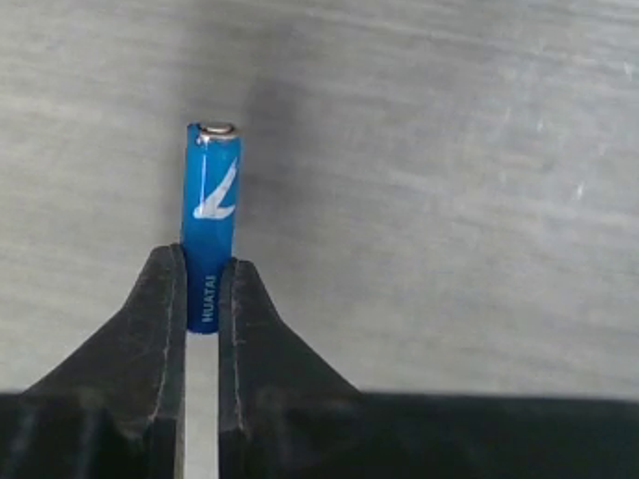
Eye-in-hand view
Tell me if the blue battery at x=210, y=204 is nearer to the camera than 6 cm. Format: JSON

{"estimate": false}

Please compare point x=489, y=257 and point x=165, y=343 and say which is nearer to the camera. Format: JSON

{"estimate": "point x=165, y=343"}

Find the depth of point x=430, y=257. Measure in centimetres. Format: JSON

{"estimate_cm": 16.5}

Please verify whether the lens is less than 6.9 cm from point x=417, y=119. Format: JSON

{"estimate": false}

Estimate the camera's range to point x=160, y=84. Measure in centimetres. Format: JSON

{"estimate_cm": 15.0}

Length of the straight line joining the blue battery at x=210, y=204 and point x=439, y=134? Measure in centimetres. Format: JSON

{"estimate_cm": 5.2}

